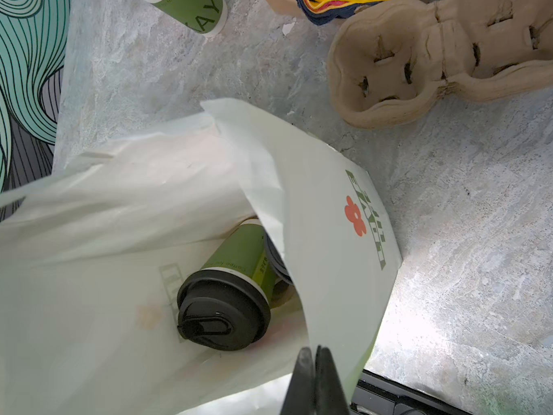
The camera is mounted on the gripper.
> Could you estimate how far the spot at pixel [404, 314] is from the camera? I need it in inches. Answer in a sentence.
The spot at pixel [404, 314] is at a depth of 11.9 inches.
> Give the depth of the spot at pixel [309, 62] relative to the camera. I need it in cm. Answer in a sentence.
The depth of the spot at pixel [309, 62] is 36.8 centimeters.
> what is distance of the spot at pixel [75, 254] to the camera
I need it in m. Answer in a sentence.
The camera is separated from the spot at pixel [75, 254] by 0.225 meters.
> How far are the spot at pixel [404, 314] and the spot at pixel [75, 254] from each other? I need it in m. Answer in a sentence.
The straight-line distance between the spot at pixel [404, 314] and the spot at pixel [75, 254] is 0.319 meters.
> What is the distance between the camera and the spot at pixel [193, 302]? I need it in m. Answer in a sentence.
The spot at pixel [193, 302] appears at a camera distance of 0.250 meters.
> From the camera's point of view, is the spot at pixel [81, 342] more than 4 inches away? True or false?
true
